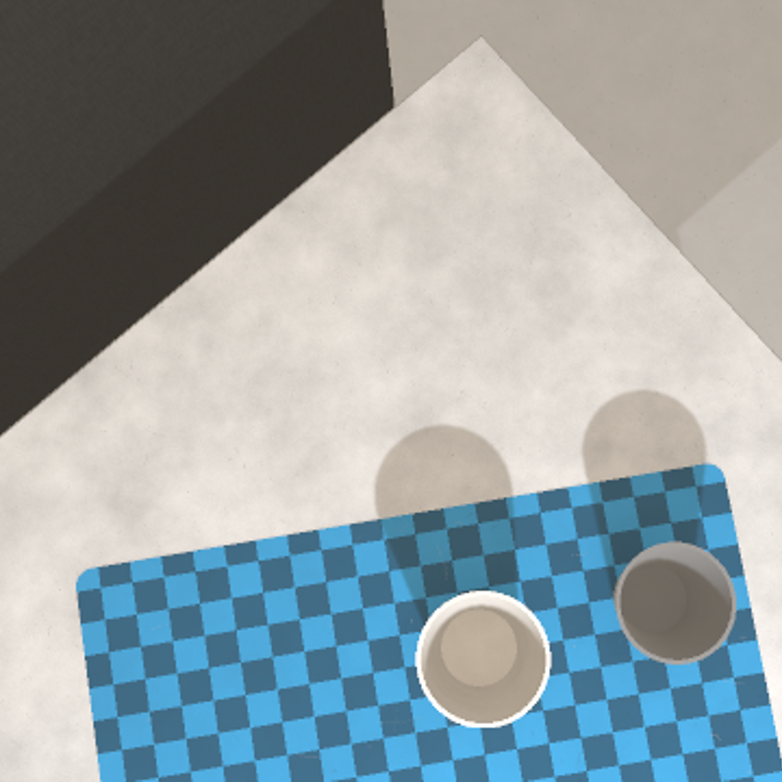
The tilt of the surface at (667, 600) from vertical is 90°.
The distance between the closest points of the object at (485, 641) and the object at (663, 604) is 5 cm.
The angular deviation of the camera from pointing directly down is 8°.
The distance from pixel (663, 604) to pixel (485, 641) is 14 cm.
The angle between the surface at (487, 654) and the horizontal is 0°.
